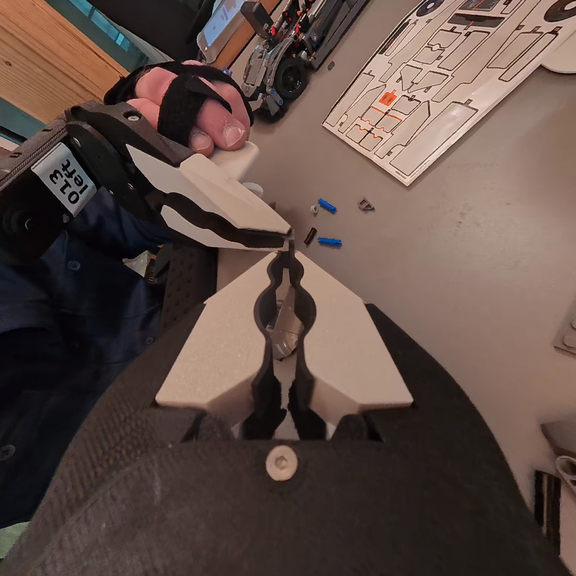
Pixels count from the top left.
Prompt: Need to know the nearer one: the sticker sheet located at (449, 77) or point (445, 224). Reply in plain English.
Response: Between point (445, 224) and the sticker sheet located at (449, 77), the nearer to the camera turns out to be point (445, 224).

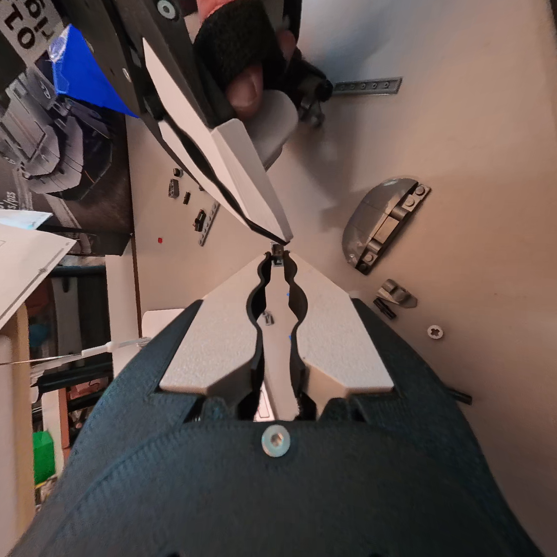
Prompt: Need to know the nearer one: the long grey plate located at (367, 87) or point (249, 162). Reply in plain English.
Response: Between point (249, 162) and the long grey plate located at (367, 87), the nearer to the camera turns out to be point (249, 162).

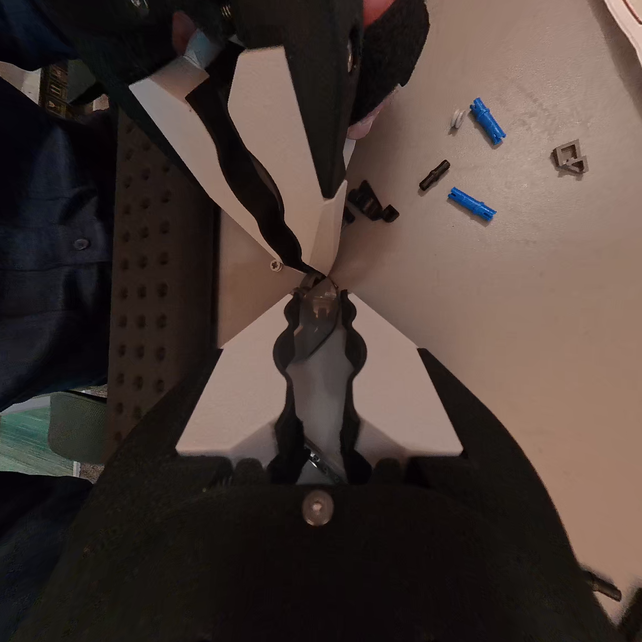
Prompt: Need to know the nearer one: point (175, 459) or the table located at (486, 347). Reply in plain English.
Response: Between the table located at (486, 347) and point (175, 459), the nearer to the camera turns out to be point (175, 459).

